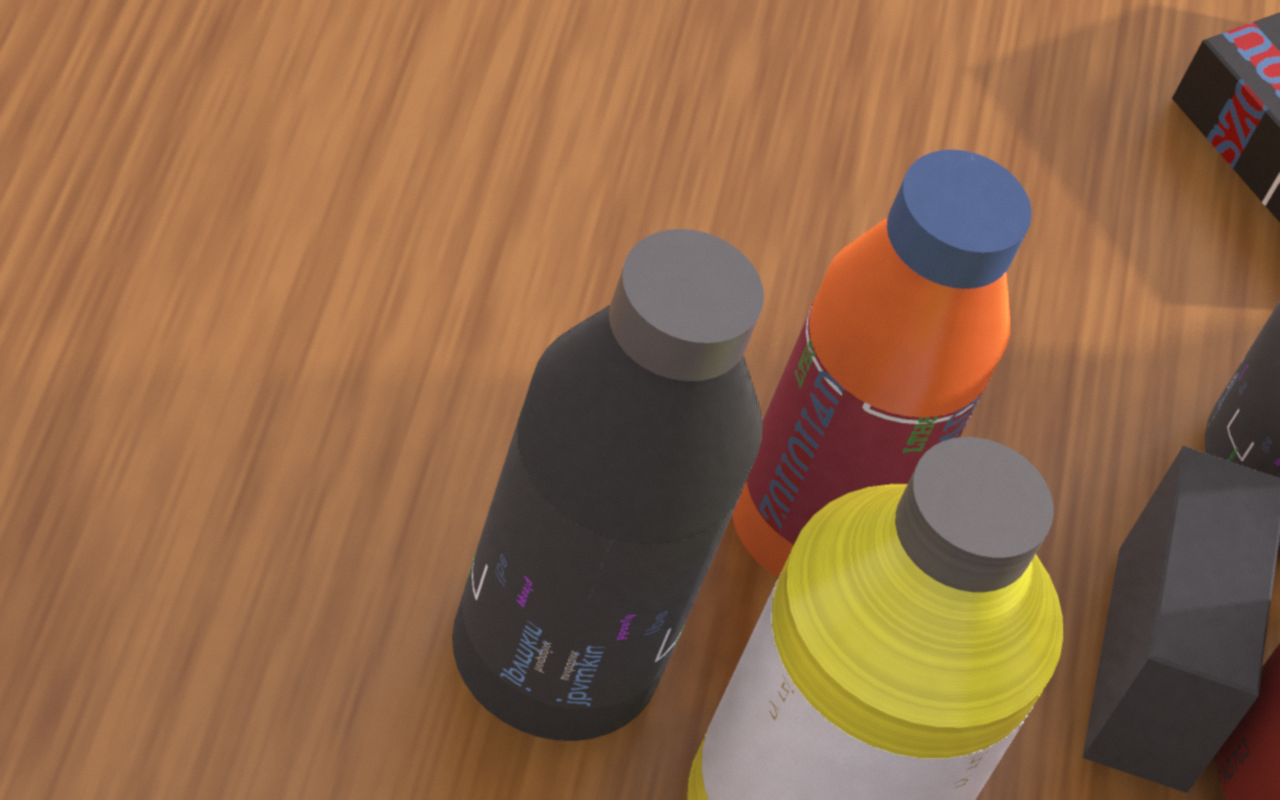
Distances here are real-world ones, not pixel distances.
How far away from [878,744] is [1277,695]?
127 mm

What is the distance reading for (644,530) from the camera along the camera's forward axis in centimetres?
64.4

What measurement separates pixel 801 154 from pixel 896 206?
0.175 metres

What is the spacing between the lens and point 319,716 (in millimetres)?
702

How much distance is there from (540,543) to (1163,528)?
170 millimetres

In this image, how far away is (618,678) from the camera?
69.4 centimetres

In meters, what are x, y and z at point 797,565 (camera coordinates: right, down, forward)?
(0.034, 0.035, 0.641)

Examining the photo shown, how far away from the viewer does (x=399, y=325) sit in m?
0.777

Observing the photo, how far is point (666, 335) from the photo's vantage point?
610 mm

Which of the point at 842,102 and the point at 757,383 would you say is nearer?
the point at 757,383

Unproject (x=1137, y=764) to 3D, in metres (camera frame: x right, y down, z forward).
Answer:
(0.122, 0.090, 0.739)

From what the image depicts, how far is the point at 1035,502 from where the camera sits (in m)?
0.617

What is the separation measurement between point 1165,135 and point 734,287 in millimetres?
300

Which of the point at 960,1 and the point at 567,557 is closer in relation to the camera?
the point at 567,557

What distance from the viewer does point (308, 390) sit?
2.487ft

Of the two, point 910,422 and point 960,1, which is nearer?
point 910,422

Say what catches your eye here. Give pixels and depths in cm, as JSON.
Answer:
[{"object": "box", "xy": [1186, 621], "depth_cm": 71.4}]

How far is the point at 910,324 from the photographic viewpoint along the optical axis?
0.680 metres
